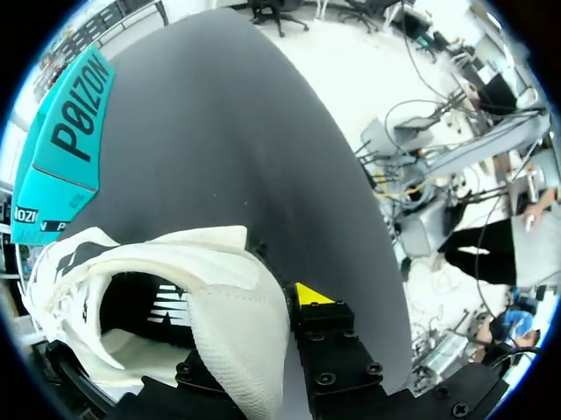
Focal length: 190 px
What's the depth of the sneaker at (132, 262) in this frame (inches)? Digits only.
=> 2.8
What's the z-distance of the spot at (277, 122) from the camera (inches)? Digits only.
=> 9.1
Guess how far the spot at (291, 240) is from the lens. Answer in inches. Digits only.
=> 8.4
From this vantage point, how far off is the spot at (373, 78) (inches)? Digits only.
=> 47.7
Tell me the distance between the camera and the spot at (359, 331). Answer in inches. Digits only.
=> 8.1
